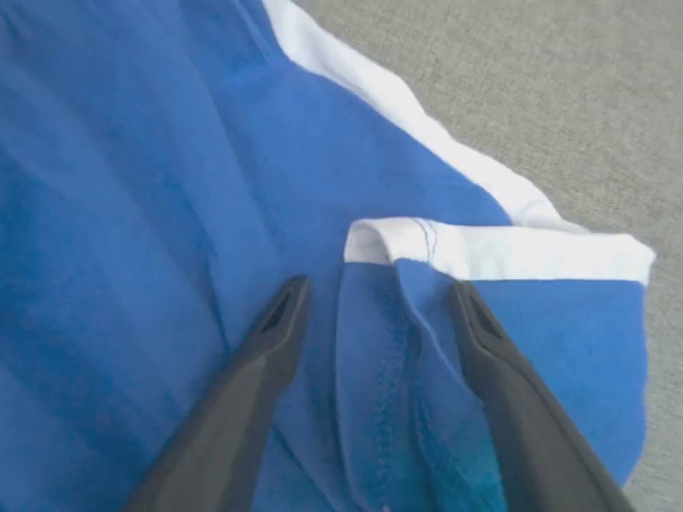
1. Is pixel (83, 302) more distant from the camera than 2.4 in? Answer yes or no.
Yes.
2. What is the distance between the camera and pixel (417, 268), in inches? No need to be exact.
Roughly 4 in.
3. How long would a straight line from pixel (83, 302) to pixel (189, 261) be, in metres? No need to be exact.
Roughly 0.03 m.
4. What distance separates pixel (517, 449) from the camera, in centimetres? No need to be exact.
Roughly 6 cm.
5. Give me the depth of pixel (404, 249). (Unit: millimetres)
Roughly 111 mm.
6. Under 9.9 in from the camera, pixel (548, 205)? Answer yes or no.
Yes.
